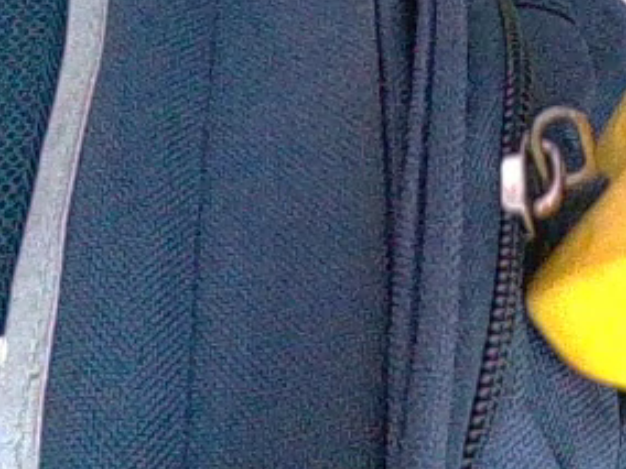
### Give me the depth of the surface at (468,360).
About 10.3 cm from the camera.

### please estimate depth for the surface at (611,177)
Roughly 11.5 cm from the viewpoint.

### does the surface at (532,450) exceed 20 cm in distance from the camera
No.

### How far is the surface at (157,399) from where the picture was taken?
Estimated at 11.7 cm.

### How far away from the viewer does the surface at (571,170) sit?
The depth is 11.9 cm.

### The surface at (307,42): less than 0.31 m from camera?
Yes.

